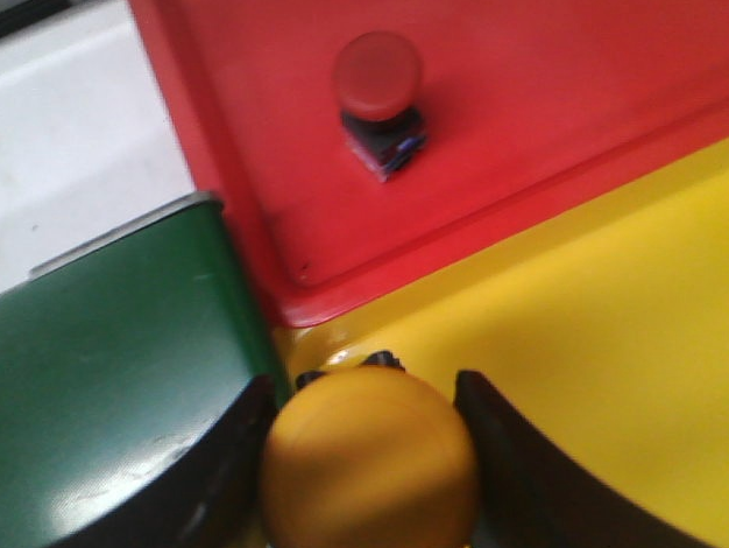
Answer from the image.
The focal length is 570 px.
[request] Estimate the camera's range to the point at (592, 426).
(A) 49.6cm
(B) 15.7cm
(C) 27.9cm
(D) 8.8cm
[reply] C
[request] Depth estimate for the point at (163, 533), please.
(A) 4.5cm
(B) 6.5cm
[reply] B
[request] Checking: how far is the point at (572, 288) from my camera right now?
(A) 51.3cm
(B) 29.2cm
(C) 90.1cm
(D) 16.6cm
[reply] B
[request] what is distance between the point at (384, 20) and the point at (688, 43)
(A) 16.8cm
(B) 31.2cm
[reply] A
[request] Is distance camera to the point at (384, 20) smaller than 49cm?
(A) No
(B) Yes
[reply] B
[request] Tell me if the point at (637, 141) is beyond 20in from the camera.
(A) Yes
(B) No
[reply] B
